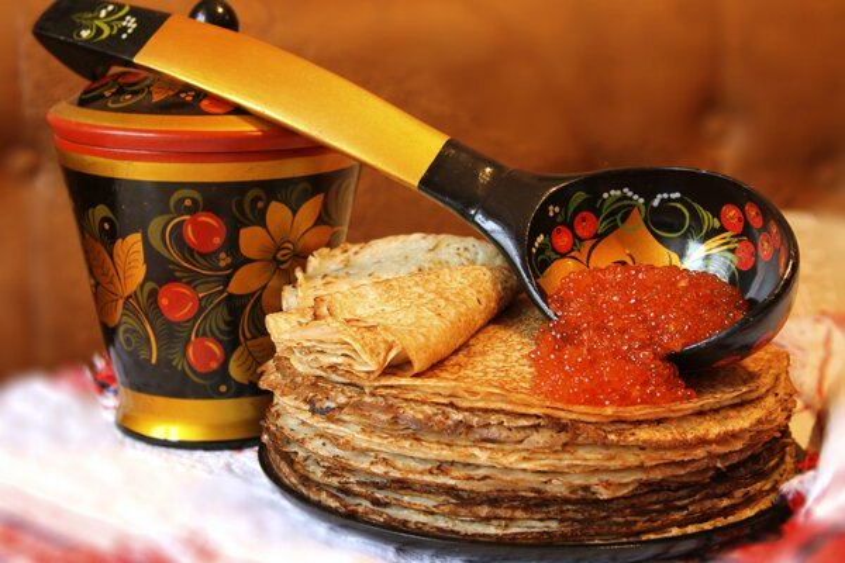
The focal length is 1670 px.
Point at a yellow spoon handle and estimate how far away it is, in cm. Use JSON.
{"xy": [295, 95], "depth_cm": 67.8}
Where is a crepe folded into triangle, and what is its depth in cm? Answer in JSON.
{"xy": [390, 306], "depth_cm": 63.1}
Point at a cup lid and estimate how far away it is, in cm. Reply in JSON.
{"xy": [164, 117], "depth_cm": 66.9}
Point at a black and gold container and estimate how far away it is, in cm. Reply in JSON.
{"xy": [192, 244], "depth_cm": 67.4}
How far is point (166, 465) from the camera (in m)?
0.686
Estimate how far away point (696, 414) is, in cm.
58.5
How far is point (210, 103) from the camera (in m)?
0.680
